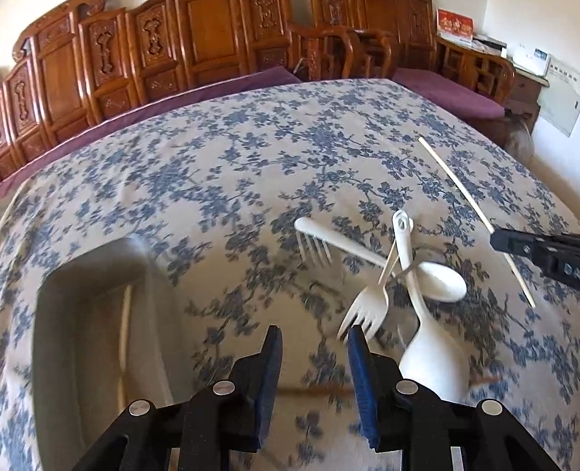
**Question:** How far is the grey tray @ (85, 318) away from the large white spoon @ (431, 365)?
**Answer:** 0.293 m.

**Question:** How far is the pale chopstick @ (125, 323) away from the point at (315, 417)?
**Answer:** 0.174 m.

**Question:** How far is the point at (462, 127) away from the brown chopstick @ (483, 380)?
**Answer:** 0.480 m.

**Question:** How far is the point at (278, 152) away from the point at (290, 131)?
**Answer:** 0.068 m.

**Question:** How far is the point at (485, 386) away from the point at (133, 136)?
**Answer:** 0.646 m.

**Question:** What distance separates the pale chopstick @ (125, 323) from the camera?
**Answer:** 0.208 m.

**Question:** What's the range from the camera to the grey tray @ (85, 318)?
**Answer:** 0.211 m.

